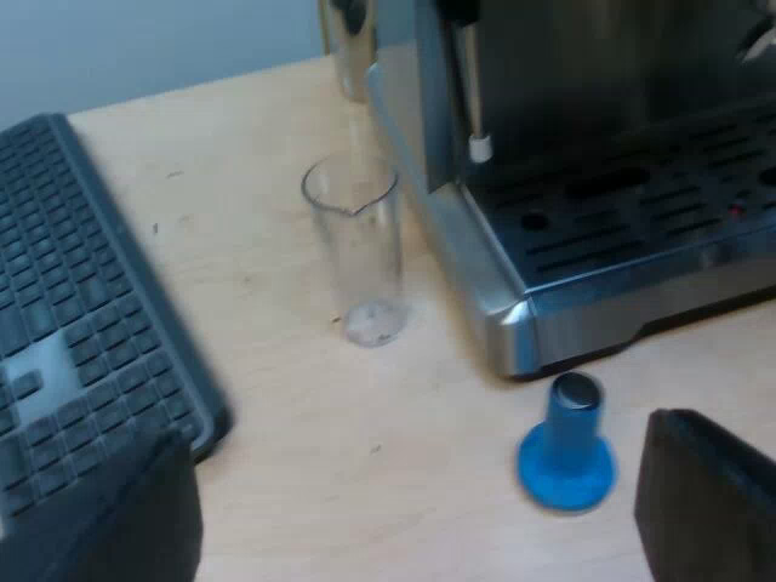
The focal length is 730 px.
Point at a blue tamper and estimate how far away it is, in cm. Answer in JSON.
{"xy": [566, 444], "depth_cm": 35.1}
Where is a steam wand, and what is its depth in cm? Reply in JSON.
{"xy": [475, 97], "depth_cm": 43.0}
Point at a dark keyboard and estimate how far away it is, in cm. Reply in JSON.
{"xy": [85, 315], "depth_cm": 48.7}
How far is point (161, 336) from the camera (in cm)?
46.3
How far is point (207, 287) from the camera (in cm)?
51.8
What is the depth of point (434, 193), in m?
0.48
